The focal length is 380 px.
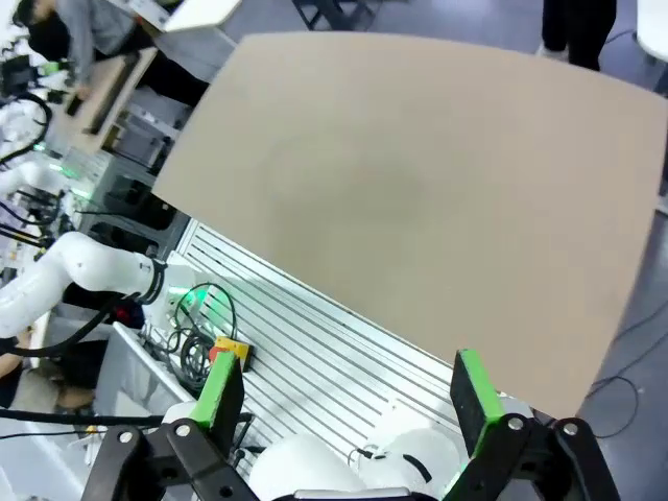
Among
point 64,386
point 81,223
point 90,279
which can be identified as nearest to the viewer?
point 90,279

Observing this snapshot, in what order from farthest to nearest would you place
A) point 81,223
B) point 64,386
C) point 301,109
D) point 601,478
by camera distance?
point 64,386 > point 81,223 > point 301,109 > point 601,478

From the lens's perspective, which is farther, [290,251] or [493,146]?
[290,251]

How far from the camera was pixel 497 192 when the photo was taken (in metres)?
0.582

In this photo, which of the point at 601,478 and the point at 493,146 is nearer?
the point at 601,478

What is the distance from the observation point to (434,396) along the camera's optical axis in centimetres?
67.5

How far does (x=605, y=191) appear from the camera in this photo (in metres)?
0.492

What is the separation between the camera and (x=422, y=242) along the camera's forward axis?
623 millimetres

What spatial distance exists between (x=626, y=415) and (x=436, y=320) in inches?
43.29

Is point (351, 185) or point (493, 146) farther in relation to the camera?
point (351, 185)

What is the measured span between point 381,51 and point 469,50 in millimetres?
208

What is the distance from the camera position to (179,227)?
7.253ft

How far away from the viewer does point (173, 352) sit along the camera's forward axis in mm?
976

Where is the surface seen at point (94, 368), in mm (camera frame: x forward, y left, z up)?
(1818, 1399, -642)

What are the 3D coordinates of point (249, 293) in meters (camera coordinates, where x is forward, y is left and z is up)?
(0.953, 0.220, -0.091)

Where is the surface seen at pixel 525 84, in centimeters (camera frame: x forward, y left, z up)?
(59.9, -35.8, 32.9)

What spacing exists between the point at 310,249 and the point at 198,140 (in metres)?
0.559

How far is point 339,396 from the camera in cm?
76.5

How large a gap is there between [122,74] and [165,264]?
1.257 metres

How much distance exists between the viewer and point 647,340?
102.5 cm

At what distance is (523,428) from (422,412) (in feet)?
2.117

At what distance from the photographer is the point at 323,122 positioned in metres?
0.799

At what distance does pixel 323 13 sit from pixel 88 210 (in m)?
1.721
